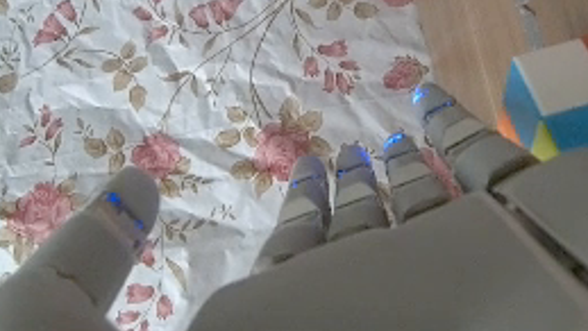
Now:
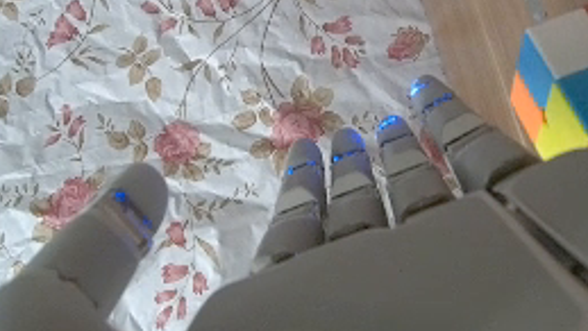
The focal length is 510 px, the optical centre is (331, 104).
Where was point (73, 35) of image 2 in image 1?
[61, 35]
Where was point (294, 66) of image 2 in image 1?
[284, 87]
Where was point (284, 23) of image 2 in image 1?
[278, 42]
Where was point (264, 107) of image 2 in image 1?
[249, 126]
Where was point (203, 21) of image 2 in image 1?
[195, 32]
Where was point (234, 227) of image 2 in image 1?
[207, 250]
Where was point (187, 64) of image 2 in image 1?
[174, 75]
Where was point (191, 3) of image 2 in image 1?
[185, 13]
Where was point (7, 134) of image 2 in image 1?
out of view
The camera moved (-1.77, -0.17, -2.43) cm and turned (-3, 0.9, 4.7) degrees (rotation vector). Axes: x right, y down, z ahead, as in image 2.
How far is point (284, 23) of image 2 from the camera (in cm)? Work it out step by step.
Match in image 1: (278, 42)
Lens distortion: small, but non-square pixels can throw off triangulation
Estimated depth ≈ 53.5 cm
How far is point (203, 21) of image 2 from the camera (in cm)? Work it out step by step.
Match in image 1: (195, 32)
Lens distortion: small, but non-square pixels can throw off triangulation
Estimated depth ≈ 53.8 cm
